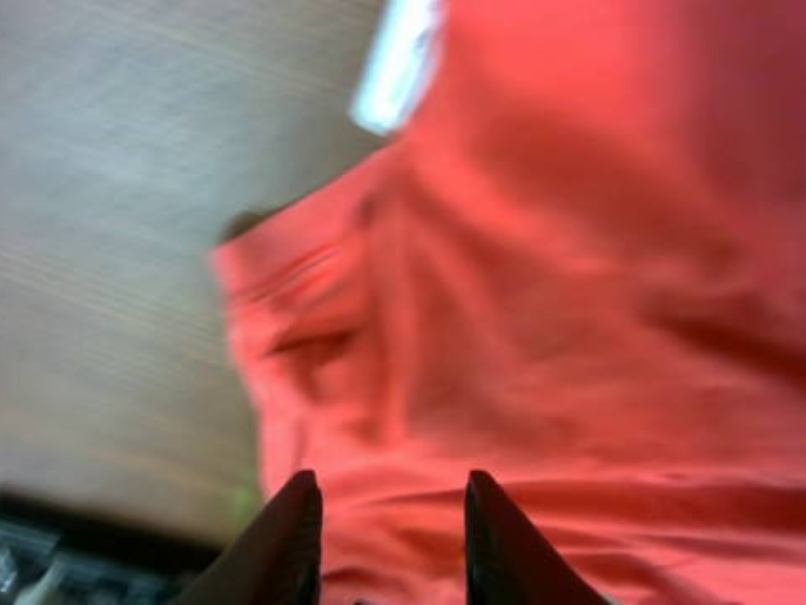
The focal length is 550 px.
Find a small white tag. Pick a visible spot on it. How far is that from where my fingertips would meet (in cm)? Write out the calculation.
Where the fingertips would meet: pixel (391, 497), depth ≈ 9.5 cm
Small white tag: pixel (402, 64), depth ≈ 12.6 cm
Ahead = object depth - fingertip depth = 12.6 - 9.5 = 3.1 cm
Right of the fingertips ≈ 0.2 cm
Down from the fingertips ≈ -8.9 cm
Straight-line distance = √(ahead² + right² + down²) = √(3.1² + 0.2² + (-8.9)²) = 9.4 cm
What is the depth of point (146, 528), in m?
0.366
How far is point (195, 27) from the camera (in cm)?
12.7
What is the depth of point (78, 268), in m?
0.194
